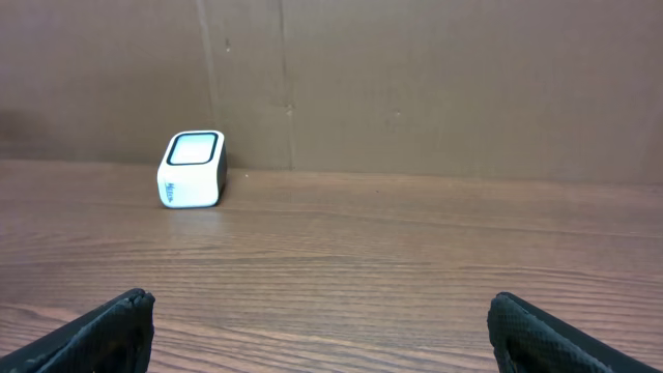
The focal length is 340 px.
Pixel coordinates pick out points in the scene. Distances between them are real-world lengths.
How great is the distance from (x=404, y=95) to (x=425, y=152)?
0.110 m

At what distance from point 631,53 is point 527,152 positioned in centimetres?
19.4

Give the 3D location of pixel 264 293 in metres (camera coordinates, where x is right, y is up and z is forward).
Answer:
(-0.068, -0.115, 0.355)

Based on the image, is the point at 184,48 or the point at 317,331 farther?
the point at 184,48

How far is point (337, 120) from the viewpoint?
604 mm

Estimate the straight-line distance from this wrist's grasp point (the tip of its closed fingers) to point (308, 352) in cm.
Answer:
22.5

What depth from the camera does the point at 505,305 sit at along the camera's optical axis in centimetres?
8.8

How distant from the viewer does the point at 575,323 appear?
312mm

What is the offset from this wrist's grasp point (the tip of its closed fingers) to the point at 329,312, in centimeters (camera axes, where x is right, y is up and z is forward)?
(0.1, -9.0, 23.5)

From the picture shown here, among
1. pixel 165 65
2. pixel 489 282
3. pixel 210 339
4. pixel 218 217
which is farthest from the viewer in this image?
pixel 165 65

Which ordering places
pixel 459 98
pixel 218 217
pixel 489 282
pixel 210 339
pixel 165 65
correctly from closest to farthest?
1. pixel 210 339
2. pixel 489 282
3. pixel 218 217
4. pixel 459 98
5. pixel 165 65

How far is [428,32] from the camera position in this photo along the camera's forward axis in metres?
0.524

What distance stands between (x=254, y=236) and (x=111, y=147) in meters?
0.462

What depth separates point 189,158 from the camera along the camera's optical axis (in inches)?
20.71

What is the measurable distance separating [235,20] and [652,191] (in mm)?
747

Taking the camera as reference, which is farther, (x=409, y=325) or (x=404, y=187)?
(x=404, y=187)

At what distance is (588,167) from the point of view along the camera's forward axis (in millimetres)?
573

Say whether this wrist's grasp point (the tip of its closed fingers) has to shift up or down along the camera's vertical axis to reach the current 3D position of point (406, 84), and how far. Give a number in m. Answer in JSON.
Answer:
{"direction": "up", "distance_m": 0.203}

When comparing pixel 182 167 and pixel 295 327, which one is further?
pixel 182 167

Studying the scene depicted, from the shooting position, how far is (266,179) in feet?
2.021

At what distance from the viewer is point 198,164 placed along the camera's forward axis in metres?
0.516

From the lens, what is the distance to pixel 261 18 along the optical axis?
55.0 cm

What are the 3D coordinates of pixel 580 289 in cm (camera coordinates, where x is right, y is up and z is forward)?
(26.7, -11.1, 35.2)

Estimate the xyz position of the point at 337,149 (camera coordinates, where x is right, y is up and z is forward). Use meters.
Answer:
(0.016, 0.066, 0.627)

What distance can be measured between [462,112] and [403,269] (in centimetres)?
31.8

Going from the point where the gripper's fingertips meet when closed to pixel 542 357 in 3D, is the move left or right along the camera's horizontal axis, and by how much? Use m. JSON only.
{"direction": "right", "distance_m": 0.047}

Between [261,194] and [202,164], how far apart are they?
0.106m
